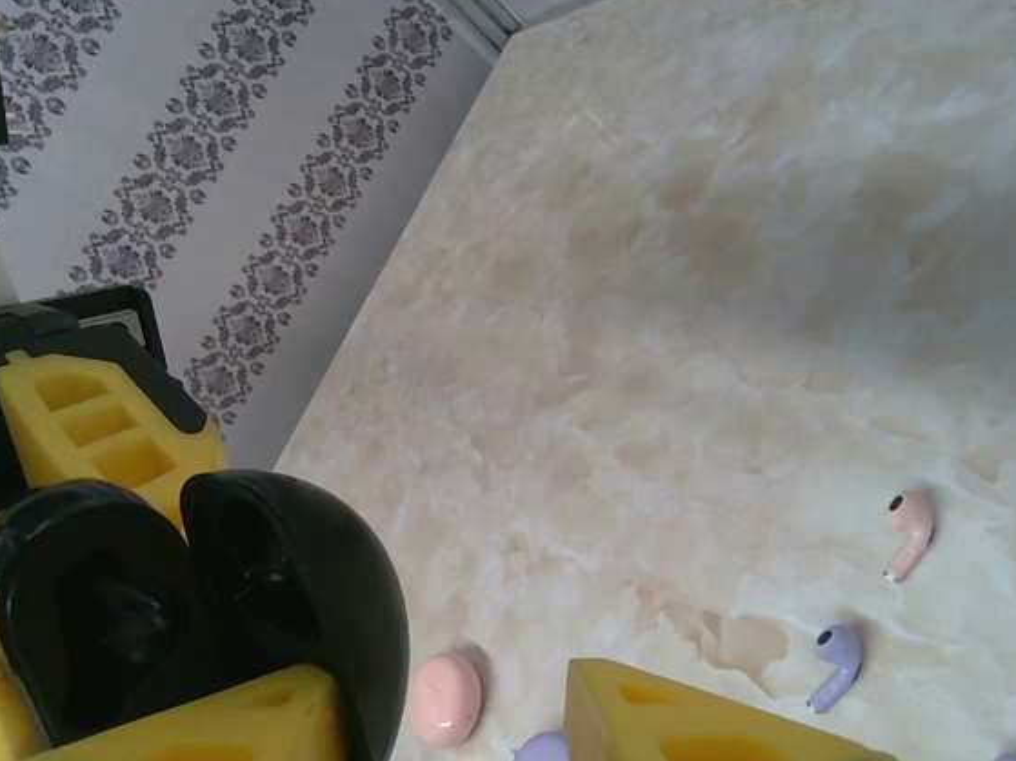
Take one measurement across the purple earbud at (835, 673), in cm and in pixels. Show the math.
Real span ≈ 3.0 cm
Opposite edges: (831, 707), (842, 626)
Apparent span = √((842 - 831)² + (707 - 626)²) = 82 px
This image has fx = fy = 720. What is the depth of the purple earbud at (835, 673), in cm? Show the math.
Depth = focal length · real span / apparent span = 720 · 3.0 / 82 = 26.3 cm
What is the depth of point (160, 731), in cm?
7.2
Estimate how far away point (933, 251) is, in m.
0.30
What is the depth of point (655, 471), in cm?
36.1
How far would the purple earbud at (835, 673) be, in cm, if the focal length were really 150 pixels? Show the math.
Depth = focal length · real span / apparent span = 150 · 3.0 / 82 = 5.5 cm
